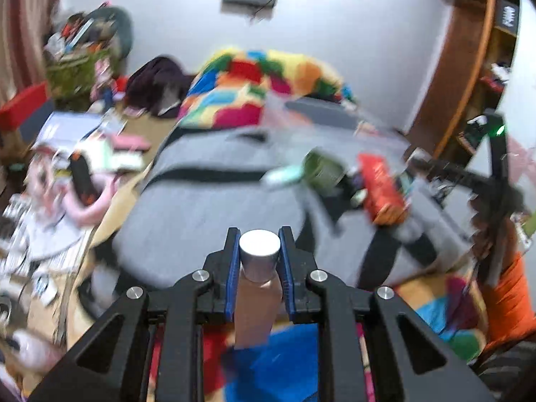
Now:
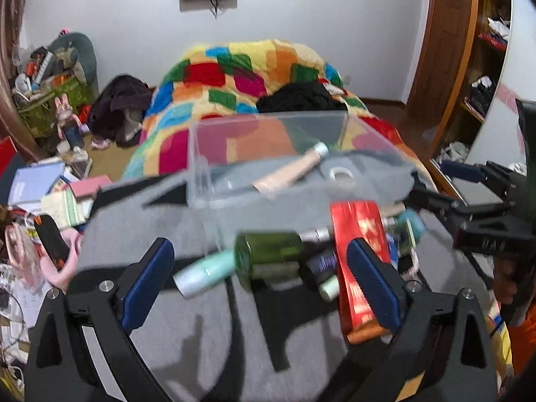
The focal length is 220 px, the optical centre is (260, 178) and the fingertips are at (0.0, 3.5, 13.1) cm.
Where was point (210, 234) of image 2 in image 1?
[283, 156]
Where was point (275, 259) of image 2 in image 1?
[333, 168]
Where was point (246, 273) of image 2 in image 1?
[312, 177]
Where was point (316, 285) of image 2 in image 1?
[350, 195]
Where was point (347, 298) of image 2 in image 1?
[373, 197]
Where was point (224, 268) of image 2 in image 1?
[296, 173]
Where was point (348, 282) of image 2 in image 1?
[373, 190]
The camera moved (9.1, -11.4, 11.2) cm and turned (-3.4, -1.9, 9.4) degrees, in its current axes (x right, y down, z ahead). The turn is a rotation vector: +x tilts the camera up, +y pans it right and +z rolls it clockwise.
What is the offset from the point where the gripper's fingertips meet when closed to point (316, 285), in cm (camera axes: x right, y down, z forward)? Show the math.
Same point in image 1: (350, 195)
Lens distortion: too large to triangulate
Depth by eye ≈ 17.4 cm
Right of the camera ≈ 5.0 cm
Down from the camera ≈ 9.5 cm
From the fingertips = (right, down, depth) - fingertips = (5.0, 9.5, 17.4) - (0.0, 3.5, 13.1) = (5.0, 6.0, 4.3) cm
Between the fingers? no
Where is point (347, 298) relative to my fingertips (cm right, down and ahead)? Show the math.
Same point in image 1: (373, 197)
Lens distortion: too large to triangulate
Depth by eye ≈ 14.8 cm
Right of the camera ≈ 6.9 cm
Down from the camera ≈ 9.7 cm
From the fingertips = (right, down, depth) - fingertips = (6.9, 9.7, 14.8) - (0.0, 3.5, 13.1) = (6.9, 6.2, 1.7) cm
Between the fingers? no
